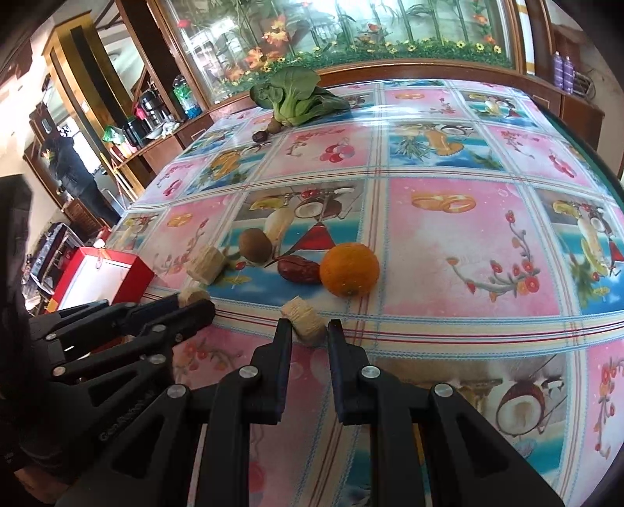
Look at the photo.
1. Any idea how wide the orange is?
3.0 centimeters
